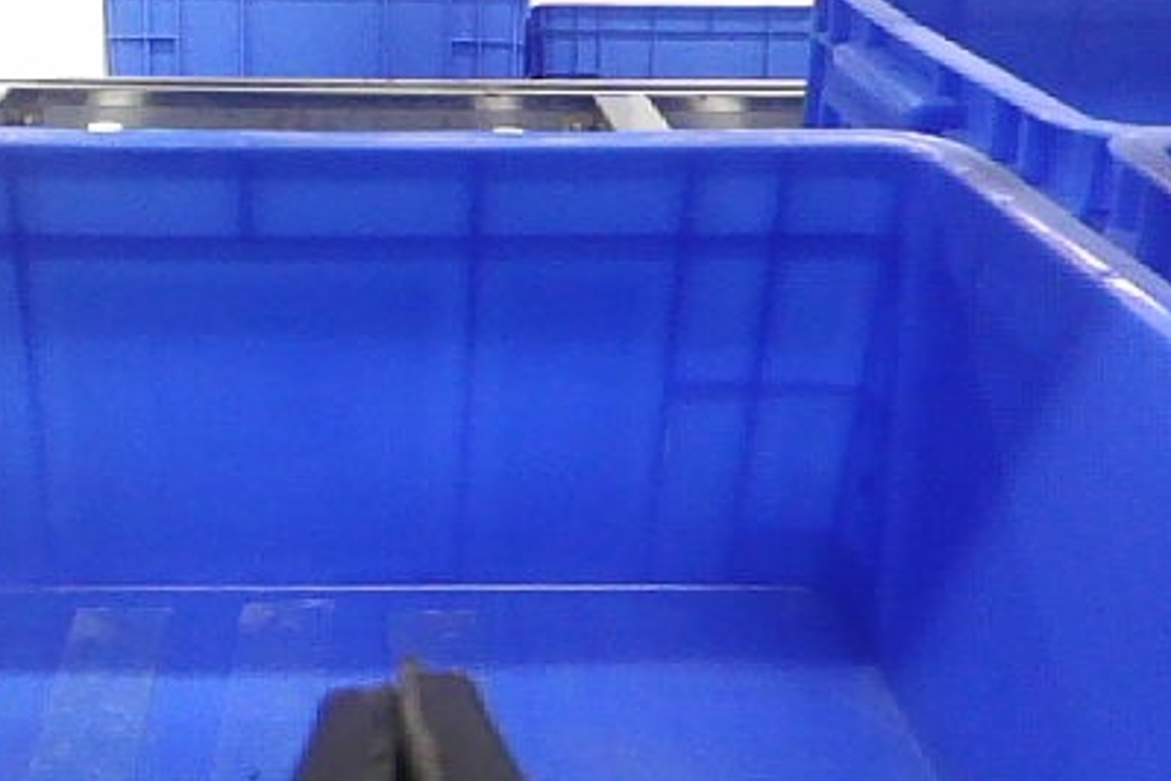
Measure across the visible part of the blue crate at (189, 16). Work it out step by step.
Real size ≈ 36.4 cm
Opposite edges: (106, 14), (523, 19)
Size in pixels = √((523 − 106)² + (19 − 14)²) = 417 px
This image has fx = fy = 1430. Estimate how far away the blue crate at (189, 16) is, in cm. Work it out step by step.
Depth = focal length × real size ÷ size in pixels = 1430 × 36.4 ÷ 417 = 124.8 cm
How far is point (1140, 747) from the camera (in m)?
0.304
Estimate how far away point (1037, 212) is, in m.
0.360
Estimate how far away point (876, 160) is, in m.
0.416
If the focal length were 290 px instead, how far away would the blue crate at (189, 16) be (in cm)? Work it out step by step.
Depth = focal length × real size ÷ size in pixels = 290 × 36.4 ÷ 417 = 25.3 cm
